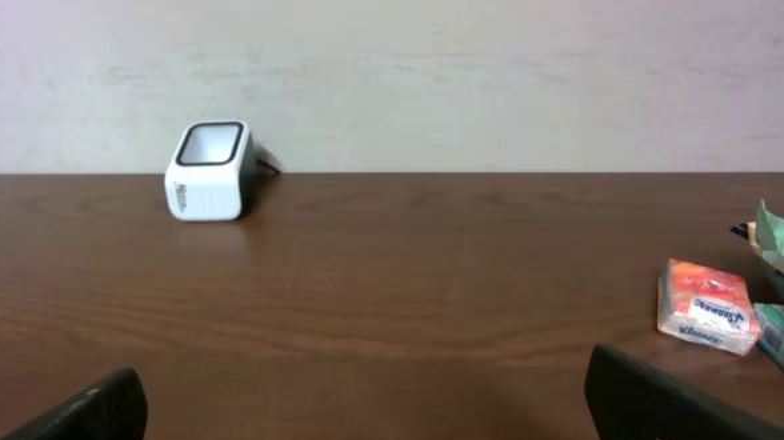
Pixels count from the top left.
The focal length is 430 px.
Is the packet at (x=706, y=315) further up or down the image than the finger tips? In the image, the packet at (x=706, y=315) appears further up.
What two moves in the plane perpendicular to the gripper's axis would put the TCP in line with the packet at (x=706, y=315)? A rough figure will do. It's 251 mm right and 106 mm down in the gripper's frame.
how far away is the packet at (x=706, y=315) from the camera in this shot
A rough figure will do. The depth is 306 mm.
